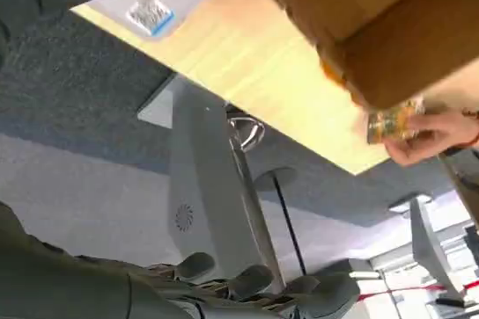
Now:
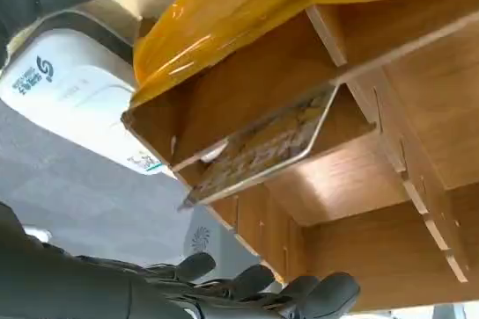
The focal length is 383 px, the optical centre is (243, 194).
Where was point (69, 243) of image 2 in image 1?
hidden
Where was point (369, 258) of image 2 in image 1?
[424, 34]
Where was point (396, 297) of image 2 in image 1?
[469, 50]
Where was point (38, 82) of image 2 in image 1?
out of view
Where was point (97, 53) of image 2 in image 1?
out of view
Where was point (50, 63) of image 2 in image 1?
out of view
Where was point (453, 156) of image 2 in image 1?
out of view
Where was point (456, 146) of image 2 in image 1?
out of view
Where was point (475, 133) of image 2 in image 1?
out of view
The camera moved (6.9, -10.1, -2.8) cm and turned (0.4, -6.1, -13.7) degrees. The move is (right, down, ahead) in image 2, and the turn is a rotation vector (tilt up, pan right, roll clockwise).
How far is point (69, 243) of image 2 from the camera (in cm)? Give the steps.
Match in image 1: hidden, so can't triangulate
Depth ≈ 301.7 cm
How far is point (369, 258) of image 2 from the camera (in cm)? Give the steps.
Match in image 1: (424, 34)
Lens distortion: small
Corrected for the turn = (424, 34) rotated by (-0.4, 6.1, 13.7) degrees = (511, 82)
Parallax in y = 82 − 258 = -176 px
Pixels from centre = 82 − 194 = -112 px
Depth = (focal length × move down − pixels from centre × move ahead) ÷ parallax = (383 × (-10.1) − (-112) × (-2.8)) ÷ (-176) = (-3868.3 − 313.6) ÷ (-176) = -4181.9 ÷ (-176) = 23.8 cm
